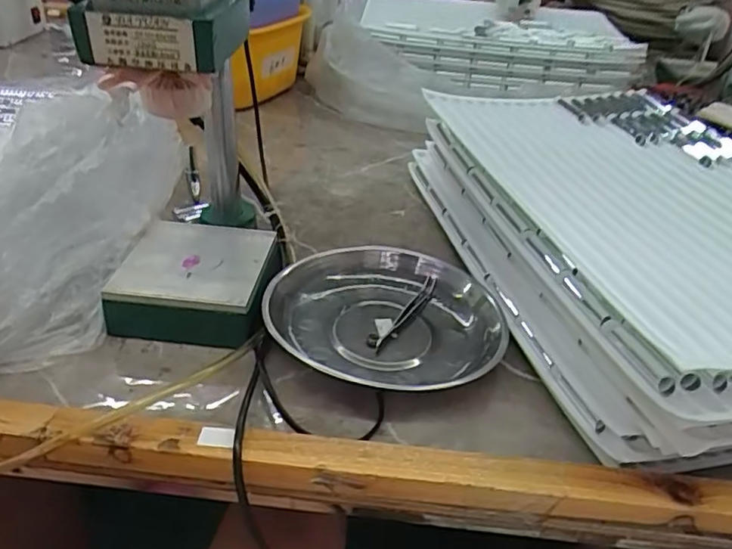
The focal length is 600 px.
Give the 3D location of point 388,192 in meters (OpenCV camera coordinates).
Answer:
(0.029, -0.107, 0.784)

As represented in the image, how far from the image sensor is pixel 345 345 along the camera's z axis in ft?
1.725

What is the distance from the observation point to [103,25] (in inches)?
15.18

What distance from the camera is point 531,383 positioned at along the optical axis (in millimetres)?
500

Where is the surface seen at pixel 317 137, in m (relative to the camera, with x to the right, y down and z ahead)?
(-0.072, -0.207, 0.906)

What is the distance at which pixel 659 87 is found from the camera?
3.521ft

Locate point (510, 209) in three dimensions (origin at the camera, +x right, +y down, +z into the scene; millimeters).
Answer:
(130, -59, 543)

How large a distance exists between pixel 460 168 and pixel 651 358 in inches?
13.14

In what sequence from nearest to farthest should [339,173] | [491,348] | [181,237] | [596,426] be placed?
[596,426]
[491,348]
[181,237]
[339,173]

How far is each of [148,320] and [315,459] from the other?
0.205 meters

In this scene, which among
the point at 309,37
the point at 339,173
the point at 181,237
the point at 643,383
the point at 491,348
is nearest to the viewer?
the point at 643,383

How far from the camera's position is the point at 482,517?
40.2 cm

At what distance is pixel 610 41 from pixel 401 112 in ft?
1.170

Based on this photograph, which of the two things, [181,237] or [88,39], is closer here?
[88,39]

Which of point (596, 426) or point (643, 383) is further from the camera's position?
point (596, 426)

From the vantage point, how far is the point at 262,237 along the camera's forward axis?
1.892ft

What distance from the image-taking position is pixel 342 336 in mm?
534

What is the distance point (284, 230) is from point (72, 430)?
0.304 meters

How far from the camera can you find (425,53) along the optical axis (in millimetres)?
1003

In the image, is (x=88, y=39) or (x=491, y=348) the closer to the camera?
(x=88, y=39)

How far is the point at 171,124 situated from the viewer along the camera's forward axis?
661 millimetres

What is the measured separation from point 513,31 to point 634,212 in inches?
22.91

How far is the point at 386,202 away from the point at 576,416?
1.265ft
